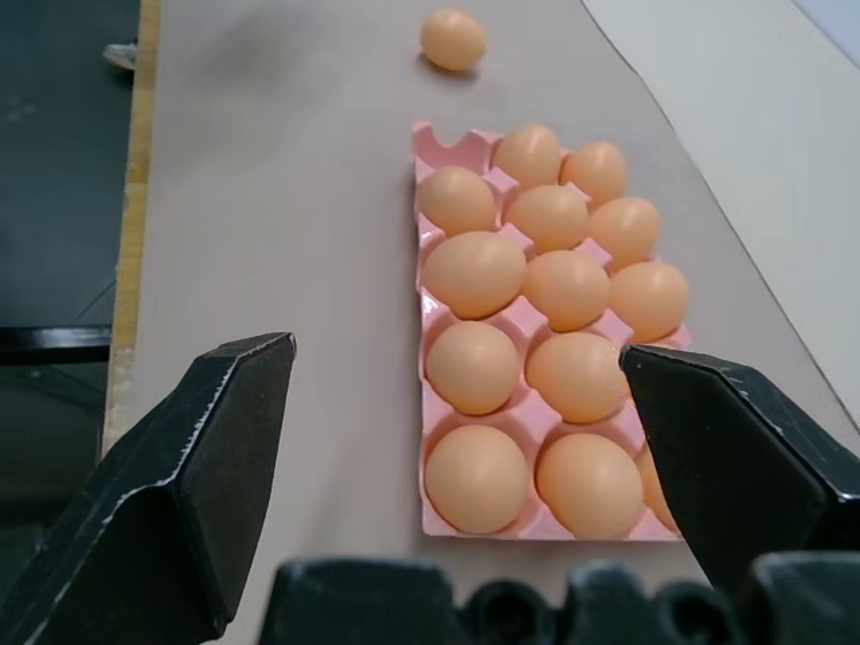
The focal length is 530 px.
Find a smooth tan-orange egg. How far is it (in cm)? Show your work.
Position in the image: (586, 480)
Edges: (536, 487), (641, 487)
Span in pixels = 641 - 536 = 105 px
True span ≈ 3.9 cm
Distance from the camera = focal length * true span / span in pixels = 530 * 3.9 / 105 = 19.7 cm
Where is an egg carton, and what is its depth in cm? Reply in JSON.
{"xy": [527, 419], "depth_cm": 21.3}
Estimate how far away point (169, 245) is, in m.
0.253
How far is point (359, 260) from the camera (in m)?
0.279
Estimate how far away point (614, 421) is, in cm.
22.4
